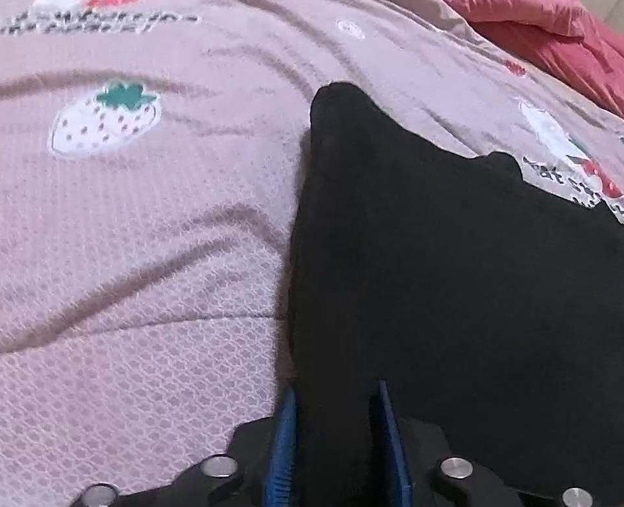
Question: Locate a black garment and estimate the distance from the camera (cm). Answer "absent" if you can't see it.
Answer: (500, 299), 16.9 centimeters

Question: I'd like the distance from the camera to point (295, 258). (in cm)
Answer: 15.9 centimeters

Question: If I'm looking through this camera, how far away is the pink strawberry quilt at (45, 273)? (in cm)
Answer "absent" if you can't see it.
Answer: 13.0 centimeters

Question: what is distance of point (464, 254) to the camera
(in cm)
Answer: 18.1 centimeters

